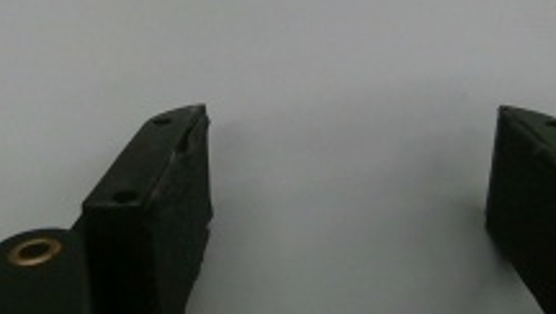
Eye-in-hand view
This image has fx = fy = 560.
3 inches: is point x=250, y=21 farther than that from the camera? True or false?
true
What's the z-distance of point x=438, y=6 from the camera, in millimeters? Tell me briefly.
In camera coordinates, point x=438, y=6 has a depth of 137 millimeters.
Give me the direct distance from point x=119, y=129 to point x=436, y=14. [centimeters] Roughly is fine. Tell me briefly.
distance from point x=119, y=129 to point x=436, y=14 is roughly 8 centimeters
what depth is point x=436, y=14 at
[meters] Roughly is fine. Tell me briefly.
From the viewpoint of this photo, point x=436, y=14 is 0.14 meters away.
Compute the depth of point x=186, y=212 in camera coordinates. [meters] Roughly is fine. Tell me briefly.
Looking through the camera, point x=186, y=212 is about 0.09 meters away.
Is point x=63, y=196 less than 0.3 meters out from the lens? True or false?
true
